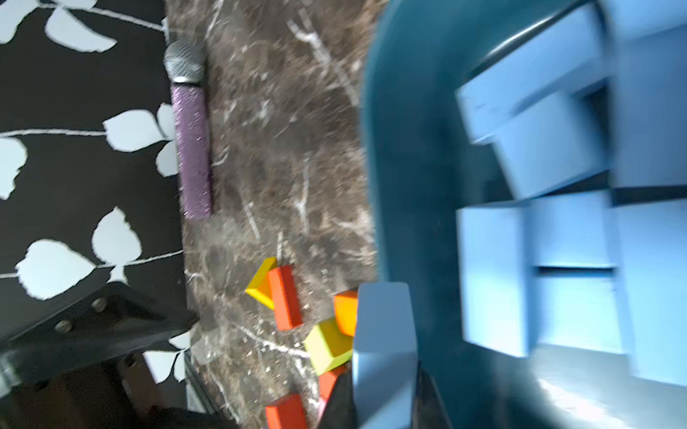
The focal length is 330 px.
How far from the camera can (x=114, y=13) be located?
25.48 inches

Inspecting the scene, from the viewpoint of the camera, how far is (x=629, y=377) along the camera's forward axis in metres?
0.129

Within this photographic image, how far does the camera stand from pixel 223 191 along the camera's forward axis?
1.634ft

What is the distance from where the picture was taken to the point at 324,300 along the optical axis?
315 millimetres

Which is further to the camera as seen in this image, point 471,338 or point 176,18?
point 176,18

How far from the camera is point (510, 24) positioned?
14.0 centimetres

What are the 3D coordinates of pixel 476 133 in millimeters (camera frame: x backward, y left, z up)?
(-153, -66, 37)

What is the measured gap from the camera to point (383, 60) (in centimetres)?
13.8

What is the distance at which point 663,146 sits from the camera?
101 mm

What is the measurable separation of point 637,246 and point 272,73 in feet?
1.095

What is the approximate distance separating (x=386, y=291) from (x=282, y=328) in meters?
0.288

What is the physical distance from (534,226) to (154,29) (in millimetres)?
796

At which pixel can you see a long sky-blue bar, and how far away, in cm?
(383, 345), 7.8 cm

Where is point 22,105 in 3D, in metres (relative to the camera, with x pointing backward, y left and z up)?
(-0.598, 0.526, 0.171)

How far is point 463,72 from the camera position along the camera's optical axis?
6.39 inches

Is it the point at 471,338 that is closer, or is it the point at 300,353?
the point at 471,338

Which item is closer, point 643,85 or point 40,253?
point 643,85

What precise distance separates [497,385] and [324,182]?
193 millimetres
